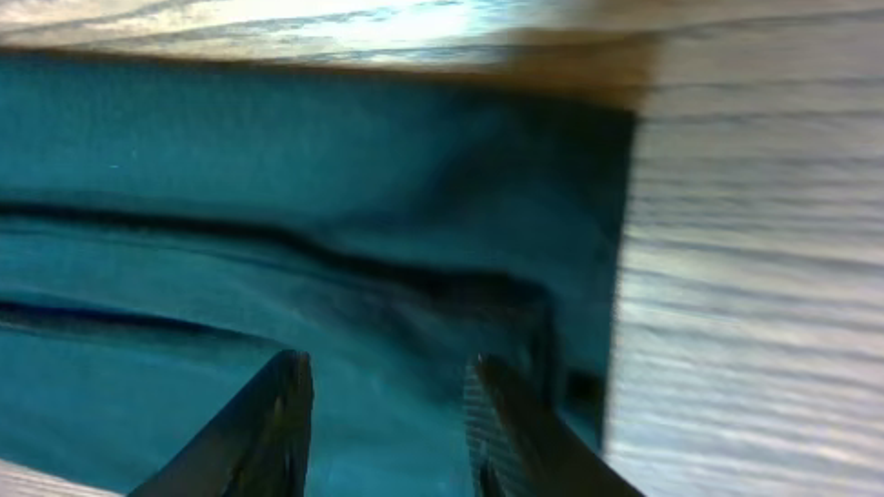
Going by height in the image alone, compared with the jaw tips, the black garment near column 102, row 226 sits higher.
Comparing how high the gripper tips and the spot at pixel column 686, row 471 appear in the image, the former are higher.
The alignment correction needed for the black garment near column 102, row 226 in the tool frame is 9.5 centimetres to the left and 2.8 centimetres down.
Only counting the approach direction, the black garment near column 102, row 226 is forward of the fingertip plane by 9.8 centimetres.
